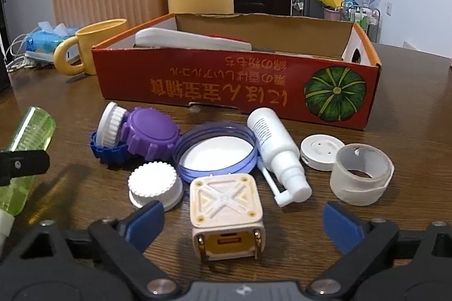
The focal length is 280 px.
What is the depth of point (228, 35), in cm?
47.5
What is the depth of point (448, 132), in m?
0.27
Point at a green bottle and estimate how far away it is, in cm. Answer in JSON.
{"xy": [33, 133], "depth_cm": 16.9}
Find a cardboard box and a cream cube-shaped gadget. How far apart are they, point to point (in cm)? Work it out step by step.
Cardboard box: pixel (314, 71), depth ≈ 24.5 cm
Cream cube-shaped gadget: pixel (226, 212), depth ≈ 14.6 cm
Difference in the image plane ≈ 12.4 cm
Depth difference = 24.5 − 14.6 = 9.9 cm
Total distance = √(difference in the image plane² + depth difference²) = √(12.4² + 9.9²) = 15.9 cm
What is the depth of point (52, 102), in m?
0.34
